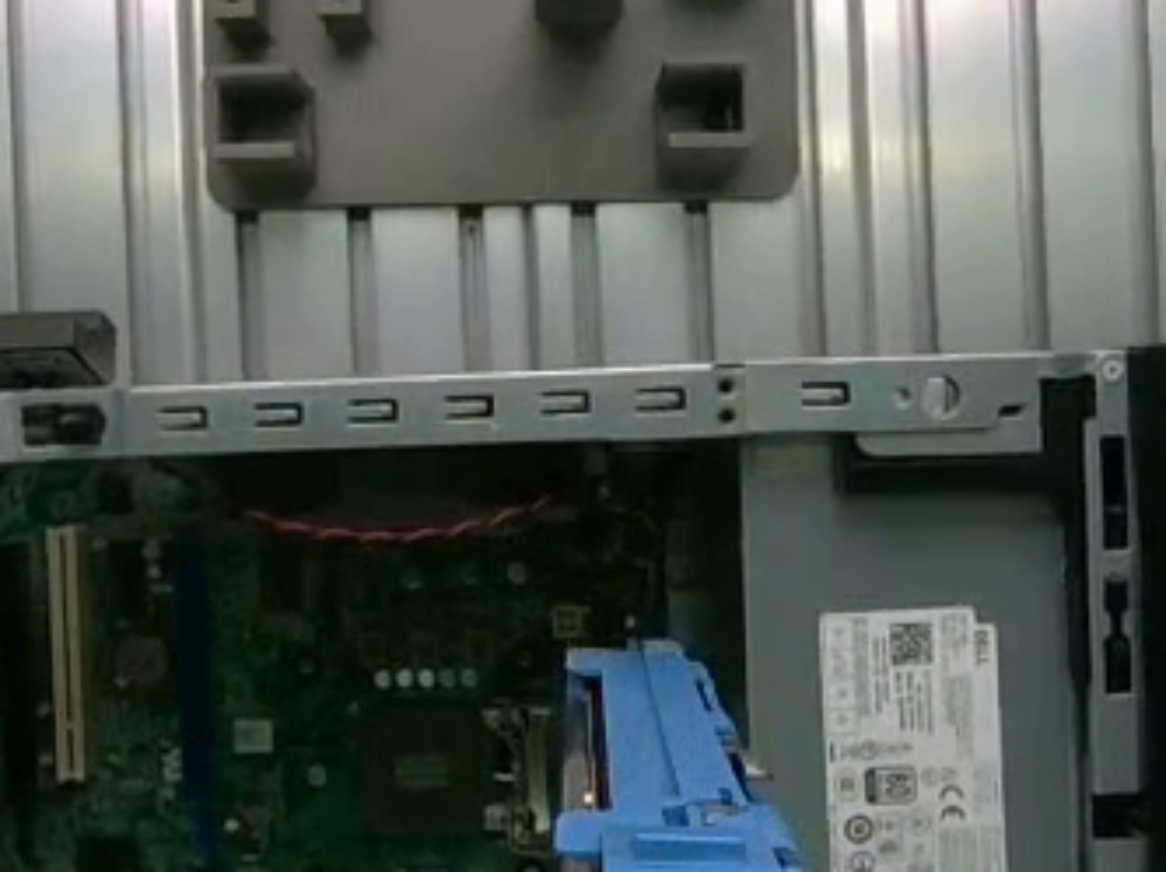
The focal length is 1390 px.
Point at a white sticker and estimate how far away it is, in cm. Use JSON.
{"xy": [912, 681], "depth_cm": 33.4}
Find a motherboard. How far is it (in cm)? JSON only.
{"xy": [264, 688], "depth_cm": 47.6}
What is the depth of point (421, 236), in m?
0.49
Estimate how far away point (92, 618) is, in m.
0.47
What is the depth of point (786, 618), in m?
0.34
